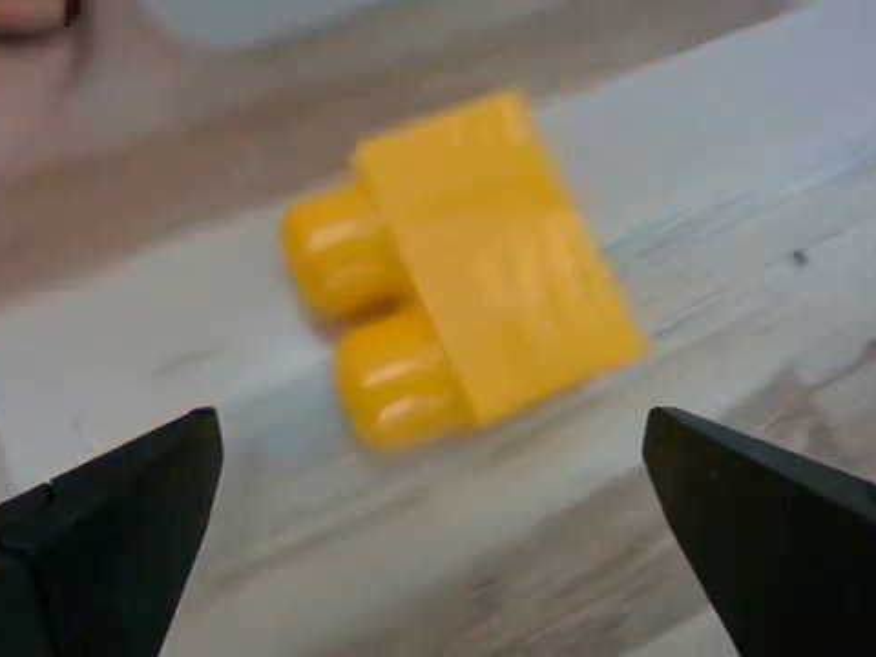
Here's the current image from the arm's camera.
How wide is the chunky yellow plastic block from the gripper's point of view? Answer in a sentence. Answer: My estimate is 2.4 inches.
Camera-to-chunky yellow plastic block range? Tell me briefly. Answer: Estimated at 4.9 inches.
